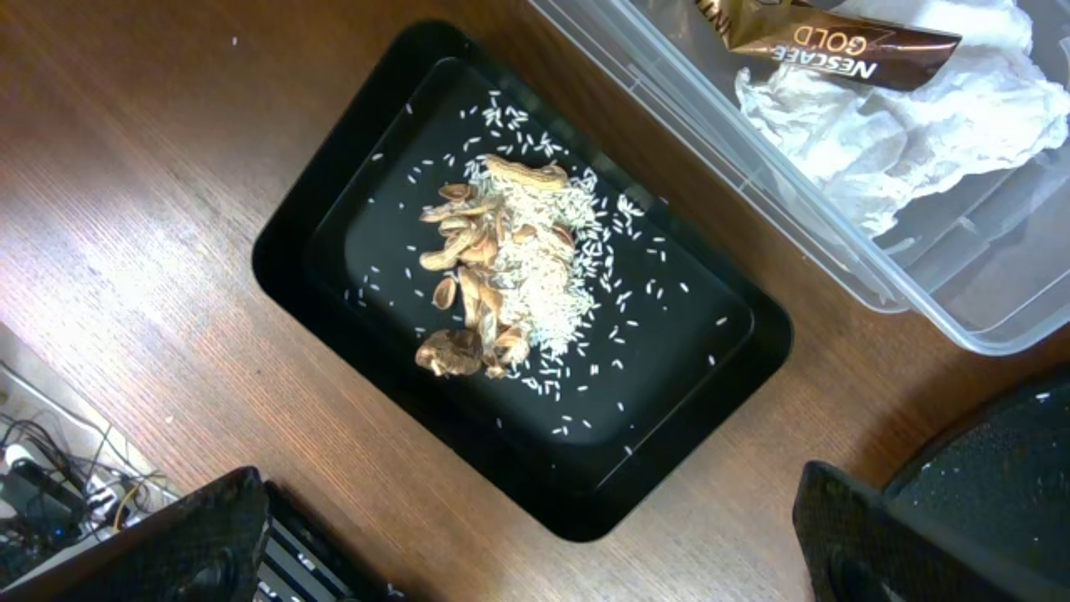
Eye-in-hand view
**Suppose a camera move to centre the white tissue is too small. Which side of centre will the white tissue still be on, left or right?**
right

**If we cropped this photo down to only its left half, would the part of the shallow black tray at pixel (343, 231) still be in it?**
yes

